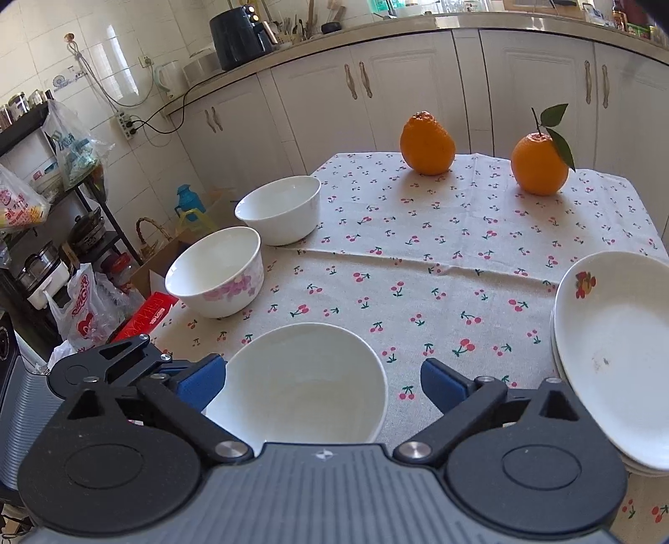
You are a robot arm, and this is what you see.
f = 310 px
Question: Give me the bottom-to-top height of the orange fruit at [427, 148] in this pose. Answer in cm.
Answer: 8.3 cm

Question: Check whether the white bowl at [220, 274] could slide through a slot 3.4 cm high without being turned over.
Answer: nope

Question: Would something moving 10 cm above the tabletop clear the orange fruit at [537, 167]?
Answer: yep

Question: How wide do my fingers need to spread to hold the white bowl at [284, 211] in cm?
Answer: 8.6 cm

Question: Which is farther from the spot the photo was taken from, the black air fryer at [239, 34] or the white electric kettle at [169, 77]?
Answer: the white electric kettle

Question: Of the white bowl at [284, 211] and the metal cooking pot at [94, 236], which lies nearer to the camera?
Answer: the white bowl

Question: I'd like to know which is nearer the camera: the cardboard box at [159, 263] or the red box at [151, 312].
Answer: the red box

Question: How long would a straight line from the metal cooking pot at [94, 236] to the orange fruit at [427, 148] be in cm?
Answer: 145.9 cm

